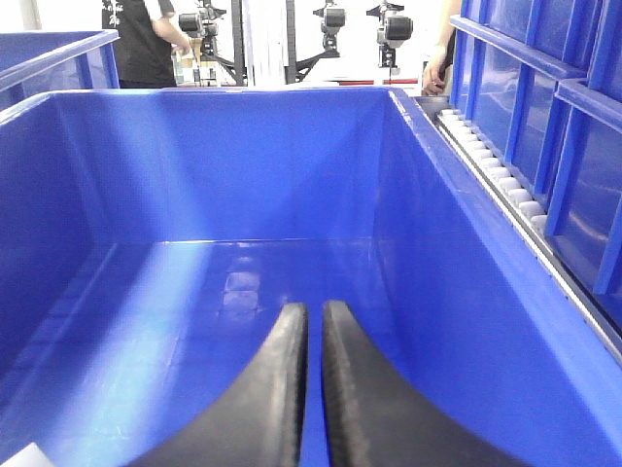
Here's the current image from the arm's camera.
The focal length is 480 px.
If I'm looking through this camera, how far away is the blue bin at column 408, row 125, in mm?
About 381 millimeters

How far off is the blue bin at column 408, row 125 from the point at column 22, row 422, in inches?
About 13.9 inches

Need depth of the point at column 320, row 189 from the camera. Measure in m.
About 0.520 meters

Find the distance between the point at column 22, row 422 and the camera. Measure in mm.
About 336 millimeters

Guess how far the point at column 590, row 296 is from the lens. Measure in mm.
About 471 millimeters

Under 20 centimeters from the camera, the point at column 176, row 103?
Nope

